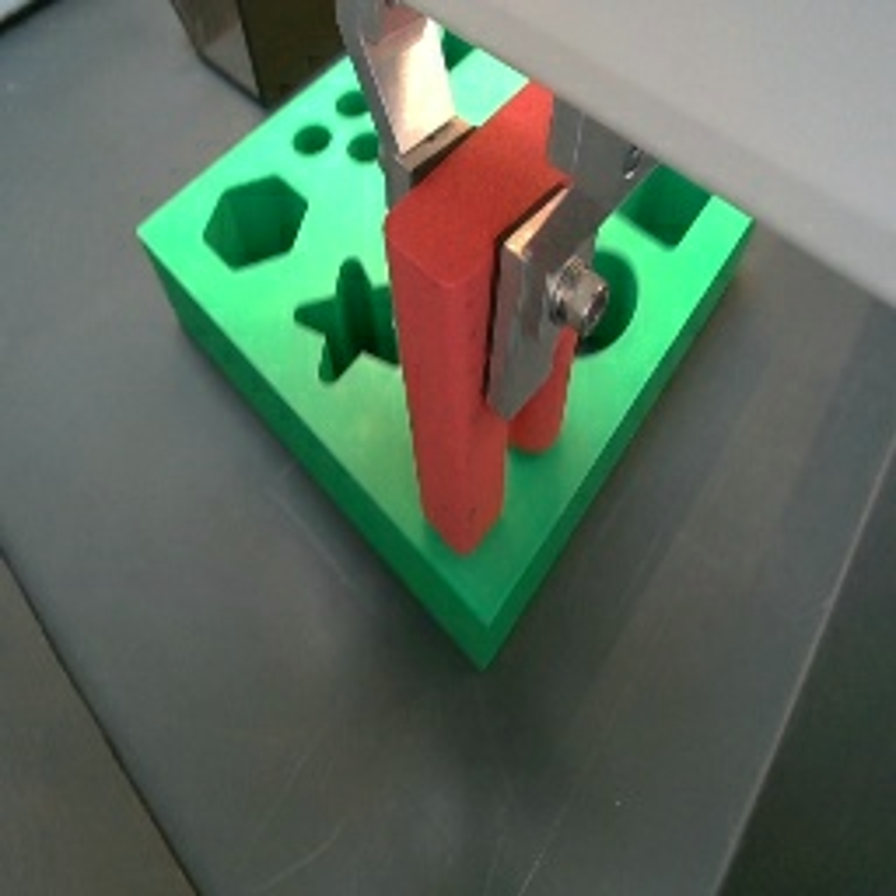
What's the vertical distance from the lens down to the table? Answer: approx. 0.235 metres
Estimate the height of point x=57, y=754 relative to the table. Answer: approx. 0.022 metres
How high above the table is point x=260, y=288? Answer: approx. 0.050 metres
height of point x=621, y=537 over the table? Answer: approx. 0.000 metres
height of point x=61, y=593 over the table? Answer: approx. 0.000 metres
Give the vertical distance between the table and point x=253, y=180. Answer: approx. 0.050 metres
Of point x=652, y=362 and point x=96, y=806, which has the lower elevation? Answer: point x=96, y=806
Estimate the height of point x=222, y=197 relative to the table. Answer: approx. 0.049 metres
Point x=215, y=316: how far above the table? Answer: approx. 0.050 metres
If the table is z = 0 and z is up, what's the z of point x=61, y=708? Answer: approx. 0.016 metres
